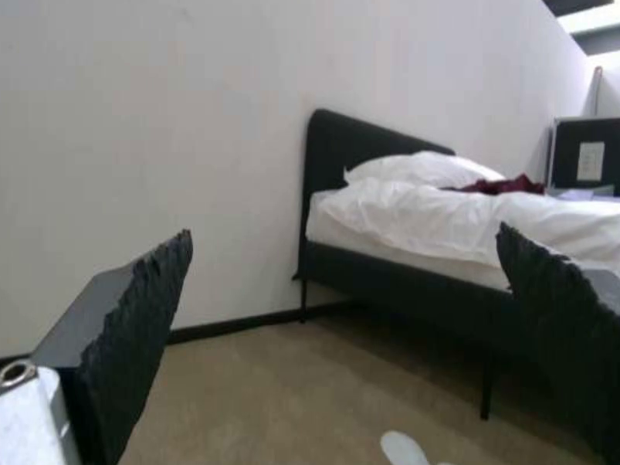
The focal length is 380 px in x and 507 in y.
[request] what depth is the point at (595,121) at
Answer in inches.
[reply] 146.1in
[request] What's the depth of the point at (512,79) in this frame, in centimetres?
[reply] 334.3cm
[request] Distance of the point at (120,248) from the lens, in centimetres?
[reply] 137.2cm
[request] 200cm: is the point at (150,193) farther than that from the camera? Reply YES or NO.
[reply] NO
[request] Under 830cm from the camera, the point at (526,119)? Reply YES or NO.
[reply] YES
